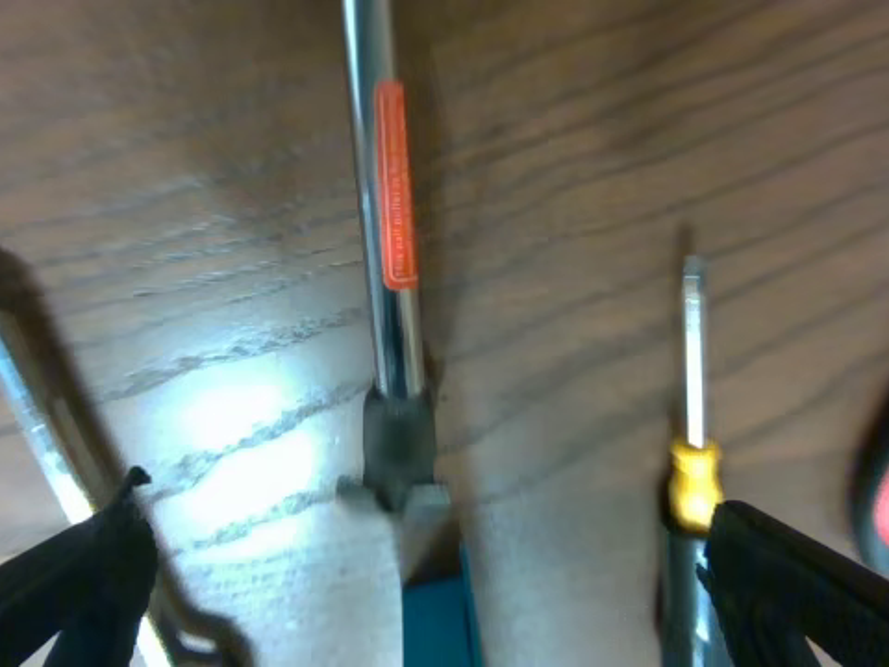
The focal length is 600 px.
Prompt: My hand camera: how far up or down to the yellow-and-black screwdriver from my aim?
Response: down by 7.6 cm

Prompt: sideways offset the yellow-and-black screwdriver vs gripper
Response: right by 7.8 cm

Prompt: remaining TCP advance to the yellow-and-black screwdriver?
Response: ~4.7 cm

